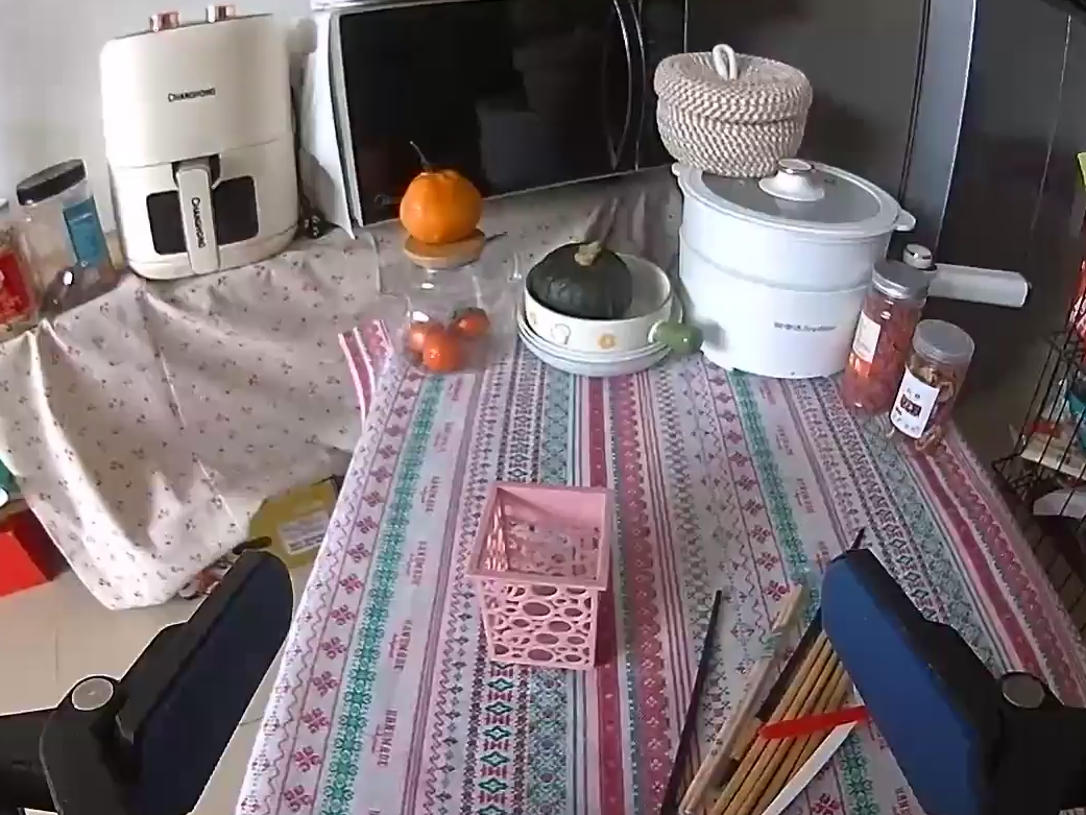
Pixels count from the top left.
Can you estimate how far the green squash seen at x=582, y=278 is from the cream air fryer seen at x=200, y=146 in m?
approximately 0.447 meters

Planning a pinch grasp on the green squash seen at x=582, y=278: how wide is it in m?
approximately 0.107 meters

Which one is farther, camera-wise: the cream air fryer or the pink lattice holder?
the cream air fryer

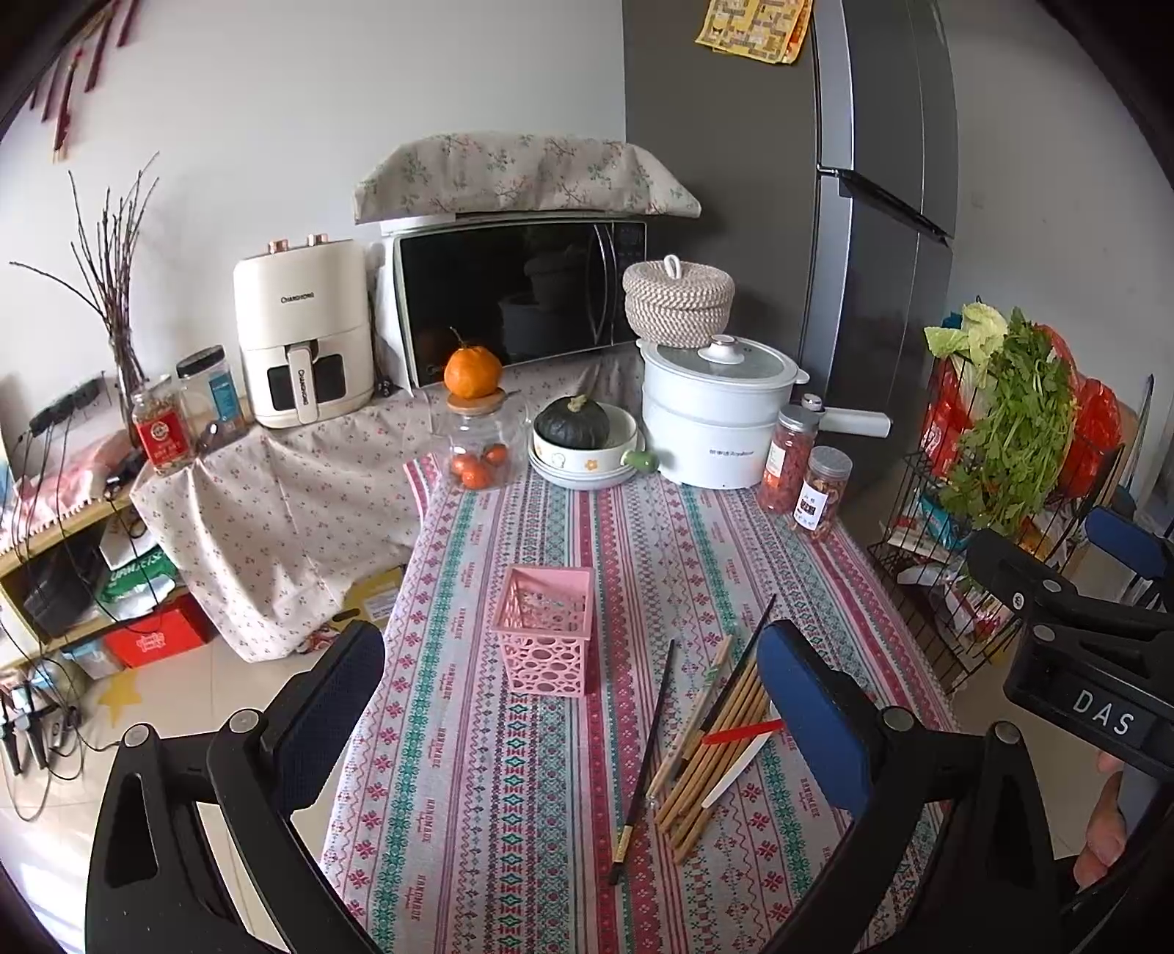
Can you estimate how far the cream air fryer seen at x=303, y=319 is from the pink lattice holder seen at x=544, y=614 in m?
approximately 0.568 meters

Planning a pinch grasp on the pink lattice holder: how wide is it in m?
approximately 0.078 meters

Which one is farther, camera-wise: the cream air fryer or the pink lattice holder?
the cream air fryer

